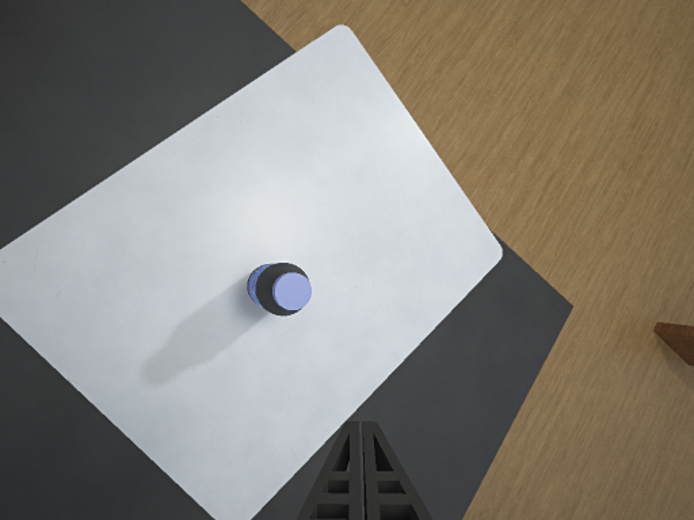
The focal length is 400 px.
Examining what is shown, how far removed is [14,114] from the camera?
36.8cm

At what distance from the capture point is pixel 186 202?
0.416 m

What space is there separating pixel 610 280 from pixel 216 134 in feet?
5.657

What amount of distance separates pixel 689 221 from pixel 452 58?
4.435ft

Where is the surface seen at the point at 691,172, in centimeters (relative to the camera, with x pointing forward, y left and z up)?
(181.6, -156.8, 39.7)

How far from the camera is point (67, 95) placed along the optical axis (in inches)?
15.06

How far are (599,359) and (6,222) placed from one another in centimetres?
186.2

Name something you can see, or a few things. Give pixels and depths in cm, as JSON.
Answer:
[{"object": "bottle", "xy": [283, 290], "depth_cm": 31.7}]

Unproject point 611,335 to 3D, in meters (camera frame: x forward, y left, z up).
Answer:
(1.626, -1.078, -0.306)

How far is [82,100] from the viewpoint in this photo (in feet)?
1.268

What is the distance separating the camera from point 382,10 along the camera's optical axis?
4.307 feet

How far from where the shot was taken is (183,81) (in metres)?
0.418

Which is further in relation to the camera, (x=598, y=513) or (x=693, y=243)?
(x=693, y=243)

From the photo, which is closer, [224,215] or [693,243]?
[224,215]

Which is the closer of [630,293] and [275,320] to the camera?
[275,320]

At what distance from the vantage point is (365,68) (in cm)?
48.7

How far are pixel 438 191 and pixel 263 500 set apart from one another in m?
0.417

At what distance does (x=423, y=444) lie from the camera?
0.502m
